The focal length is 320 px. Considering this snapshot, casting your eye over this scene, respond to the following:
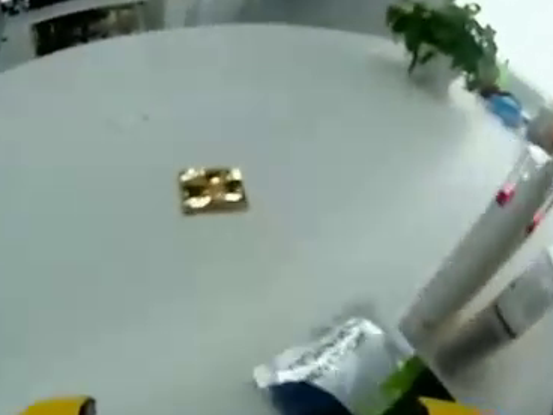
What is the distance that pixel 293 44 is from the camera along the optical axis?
84.0cm

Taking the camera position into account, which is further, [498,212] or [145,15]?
[145,15]

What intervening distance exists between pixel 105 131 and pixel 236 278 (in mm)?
286

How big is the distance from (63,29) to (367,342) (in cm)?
359.6

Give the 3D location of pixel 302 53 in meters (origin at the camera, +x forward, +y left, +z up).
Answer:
(0.772, -0.074, 0.408)

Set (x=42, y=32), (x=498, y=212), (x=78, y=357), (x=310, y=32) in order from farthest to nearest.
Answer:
(x=42, y=32) → (x=310, y=32) → (x=78, y=357) → (x=498, y=212)

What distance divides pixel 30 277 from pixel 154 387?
15.0 cm

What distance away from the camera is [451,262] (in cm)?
18.8

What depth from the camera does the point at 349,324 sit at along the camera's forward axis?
0.233 metres

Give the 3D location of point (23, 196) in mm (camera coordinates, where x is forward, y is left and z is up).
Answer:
(275, 279, 26)

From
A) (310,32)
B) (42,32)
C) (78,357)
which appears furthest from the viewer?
(42,32)

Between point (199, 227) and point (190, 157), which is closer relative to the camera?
point (199, 227)

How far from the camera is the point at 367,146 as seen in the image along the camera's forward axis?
44.9 centimetres

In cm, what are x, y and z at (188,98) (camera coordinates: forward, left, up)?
(47.0, 13.3, 17.5)

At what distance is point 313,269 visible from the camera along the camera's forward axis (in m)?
0.270

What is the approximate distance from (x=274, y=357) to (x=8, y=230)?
285 mm

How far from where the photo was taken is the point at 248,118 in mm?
447

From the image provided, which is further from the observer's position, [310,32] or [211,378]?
[310,32]

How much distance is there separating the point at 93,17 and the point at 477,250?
3.479 meters

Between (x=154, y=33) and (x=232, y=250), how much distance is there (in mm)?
814

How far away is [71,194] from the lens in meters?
0.287

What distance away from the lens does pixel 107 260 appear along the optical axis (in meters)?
0.239

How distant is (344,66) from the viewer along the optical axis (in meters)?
0.753
